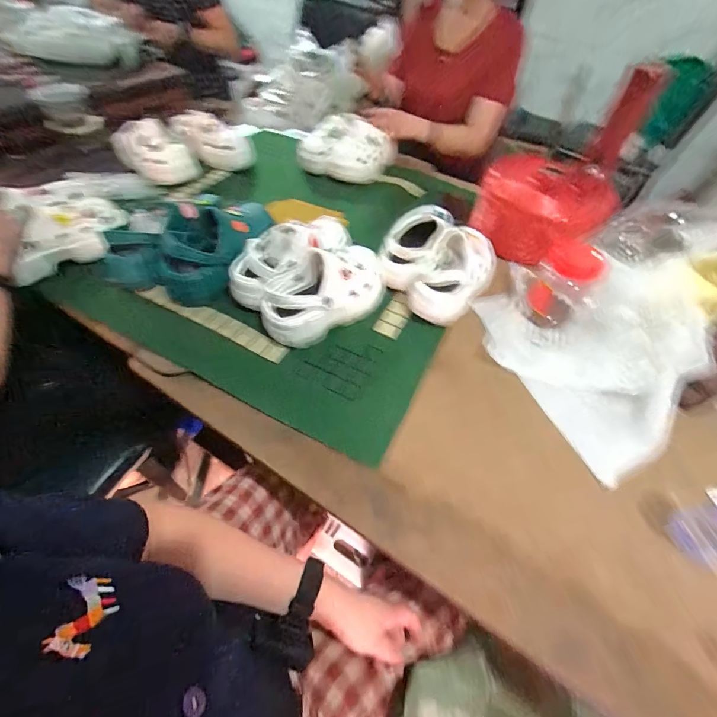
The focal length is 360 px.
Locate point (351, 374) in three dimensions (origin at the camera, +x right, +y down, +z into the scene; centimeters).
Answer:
(-1.2, 2.7, 58.5)

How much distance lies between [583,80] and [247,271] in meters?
2.127

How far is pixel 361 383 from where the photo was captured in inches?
22.75

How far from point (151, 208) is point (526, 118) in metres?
1.735

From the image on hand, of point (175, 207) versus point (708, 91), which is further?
point (708, 91)

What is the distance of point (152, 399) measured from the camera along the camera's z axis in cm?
69.0

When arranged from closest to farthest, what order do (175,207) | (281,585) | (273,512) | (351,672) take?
(281,585)
(351,672)
(273,512)
(175,207)

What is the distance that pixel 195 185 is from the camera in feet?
2.958

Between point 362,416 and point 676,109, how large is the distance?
195.6 cm

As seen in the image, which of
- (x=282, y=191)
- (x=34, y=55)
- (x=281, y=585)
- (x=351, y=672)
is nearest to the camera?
(x=281, y=585)

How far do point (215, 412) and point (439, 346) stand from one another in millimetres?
385

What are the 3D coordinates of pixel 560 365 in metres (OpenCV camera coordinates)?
(0.341, 0.012, 0.600)

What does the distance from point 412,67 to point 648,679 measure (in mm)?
1409

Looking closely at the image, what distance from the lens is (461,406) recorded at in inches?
22.15

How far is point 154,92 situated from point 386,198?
0.796 metres

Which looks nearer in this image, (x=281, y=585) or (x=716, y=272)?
(x=281, y=585)

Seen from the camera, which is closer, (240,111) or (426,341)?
(426,341)

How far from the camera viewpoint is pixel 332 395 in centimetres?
56.1

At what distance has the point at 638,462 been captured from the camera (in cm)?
49.0

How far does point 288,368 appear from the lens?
23.28 inches

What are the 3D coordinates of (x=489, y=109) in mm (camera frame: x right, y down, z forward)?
(398, -755, 1078)

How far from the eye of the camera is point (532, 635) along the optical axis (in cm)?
39.7

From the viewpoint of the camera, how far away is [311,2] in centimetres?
193.1
